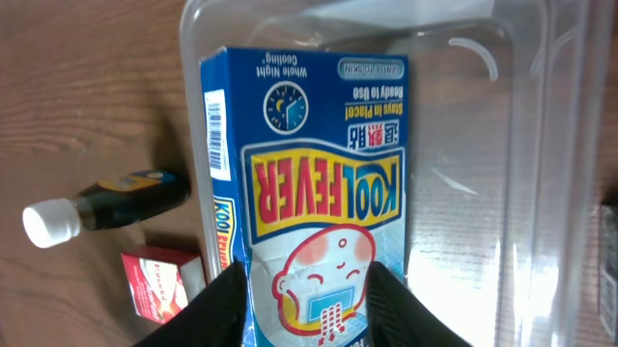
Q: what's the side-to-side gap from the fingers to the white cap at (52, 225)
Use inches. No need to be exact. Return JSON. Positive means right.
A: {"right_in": -6}
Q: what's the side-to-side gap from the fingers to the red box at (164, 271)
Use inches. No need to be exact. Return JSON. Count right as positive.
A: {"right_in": -5}
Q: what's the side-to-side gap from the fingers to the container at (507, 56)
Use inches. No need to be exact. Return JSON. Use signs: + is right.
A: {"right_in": 4}
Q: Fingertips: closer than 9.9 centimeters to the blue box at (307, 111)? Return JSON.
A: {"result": true}
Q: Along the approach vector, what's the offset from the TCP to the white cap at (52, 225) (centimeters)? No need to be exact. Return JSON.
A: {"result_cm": 10}
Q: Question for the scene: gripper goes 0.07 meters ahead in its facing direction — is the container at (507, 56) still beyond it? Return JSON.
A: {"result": true}
